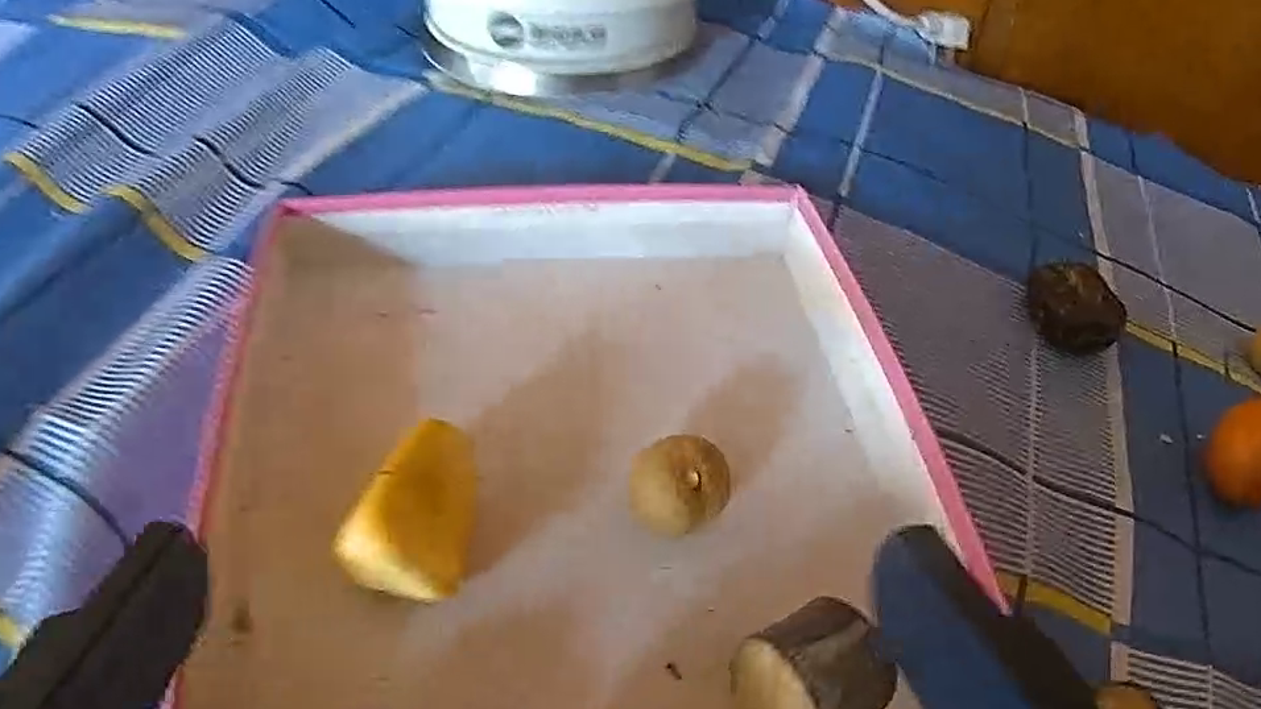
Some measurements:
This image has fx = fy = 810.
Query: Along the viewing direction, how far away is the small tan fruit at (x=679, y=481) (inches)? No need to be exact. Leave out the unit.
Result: 8
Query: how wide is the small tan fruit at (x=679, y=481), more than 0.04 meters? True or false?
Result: false
